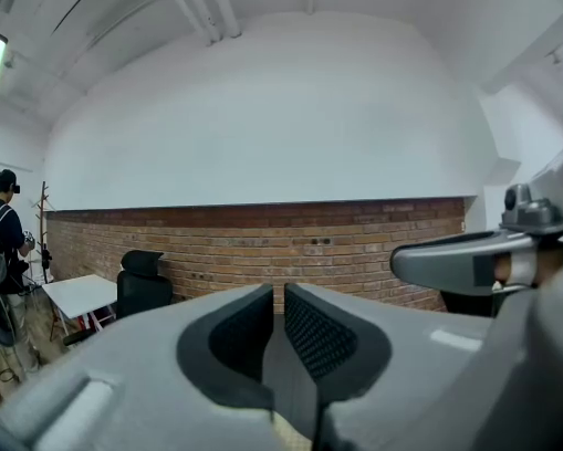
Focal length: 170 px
What's the camera's distance to the chair located at (143,279)? A rough figure will do.
=> ~889 millimetres.
Roughly how far is the spot at pixel (400,203) from the chair located at (143,279) in the actual scene? A rough figure will do.
=> ~1692 millimetres.
Need depth of the spot at pixel (346,143) from the camera. A rough figure will do.
=> ~783 millimetres.
How far apart, point to point, are the spot at pixel (388,300) and the spot at pixel (309,90)? A rough figure will do.
=> ~1378 millimetres.
